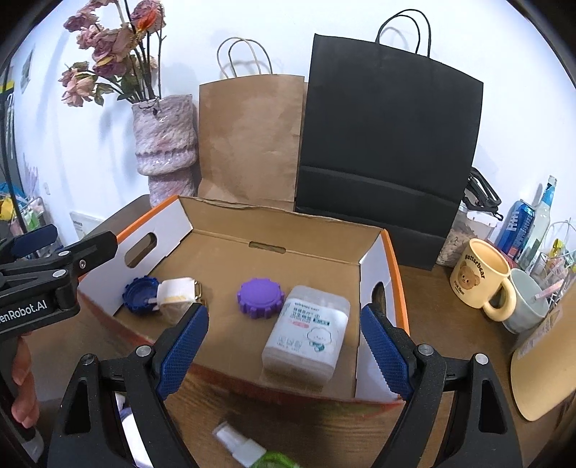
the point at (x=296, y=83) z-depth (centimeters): 27.7
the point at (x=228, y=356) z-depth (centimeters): 19.2
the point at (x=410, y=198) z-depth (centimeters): 27.6
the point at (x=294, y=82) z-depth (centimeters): 27.7
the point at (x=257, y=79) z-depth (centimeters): 28.0
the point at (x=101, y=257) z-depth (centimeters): 10.0
